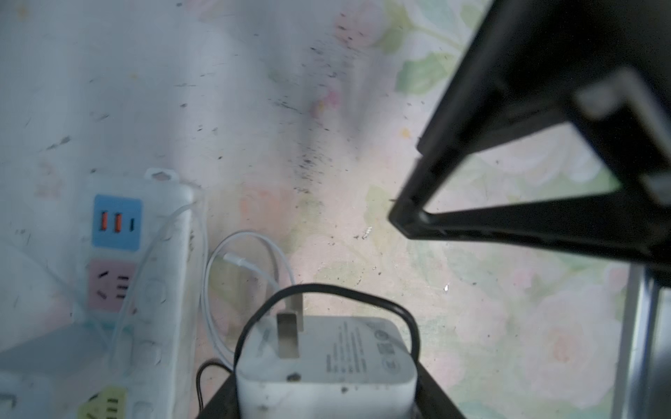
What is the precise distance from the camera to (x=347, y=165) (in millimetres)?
186

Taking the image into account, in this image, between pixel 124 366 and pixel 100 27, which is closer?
pixel 124 366

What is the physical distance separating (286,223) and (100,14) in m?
0.208

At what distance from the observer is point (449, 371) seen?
0.631ft

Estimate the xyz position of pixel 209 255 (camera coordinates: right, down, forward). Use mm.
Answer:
(-95, 23, 188)

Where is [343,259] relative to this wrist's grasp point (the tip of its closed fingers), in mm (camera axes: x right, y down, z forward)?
(12, -24, 93)

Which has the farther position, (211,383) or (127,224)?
(211,383)

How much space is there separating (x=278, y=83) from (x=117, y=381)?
0.751 feet

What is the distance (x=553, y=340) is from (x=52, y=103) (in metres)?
0.438

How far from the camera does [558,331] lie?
192 mm

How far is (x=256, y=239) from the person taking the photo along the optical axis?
0.616 feet

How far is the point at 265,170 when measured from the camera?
0.611 feet

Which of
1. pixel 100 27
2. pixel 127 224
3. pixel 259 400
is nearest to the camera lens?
pixel 259 400

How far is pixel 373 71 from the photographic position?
0.603 feet

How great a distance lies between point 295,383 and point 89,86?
0.256m

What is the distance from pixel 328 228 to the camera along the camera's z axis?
0.616 feet

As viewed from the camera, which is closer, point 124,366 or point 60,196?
point 124,366

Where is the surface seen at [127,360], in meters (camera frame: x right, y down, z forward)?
(-0.136, 0.085, 0.158)

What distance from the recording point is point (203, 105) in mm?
184

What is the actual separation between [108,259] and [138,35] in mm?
162

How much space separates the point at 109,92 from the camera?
0.184 metres

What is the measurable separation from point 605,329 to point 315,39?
0.320 m

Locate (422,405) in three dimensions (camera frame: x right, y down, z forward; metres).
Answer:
(0.028, 0.050, 0.069)

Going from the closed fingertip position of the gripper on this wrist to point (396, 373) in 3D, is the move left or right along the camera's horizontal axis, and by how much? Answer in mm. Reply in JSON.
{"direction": "right", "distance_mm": 21}

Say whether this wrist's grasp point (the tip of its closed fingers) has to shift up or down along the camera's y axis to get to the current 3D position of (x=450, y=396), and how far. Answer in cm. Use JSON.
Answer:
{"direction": "down", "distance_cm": 8.2}

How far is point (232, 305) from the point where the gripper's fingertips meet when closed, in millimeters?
122

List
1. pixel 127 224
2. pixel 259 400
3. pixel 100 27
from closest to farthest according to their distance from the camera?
pixel 259 400
pixel 127 224
pixel 100 27
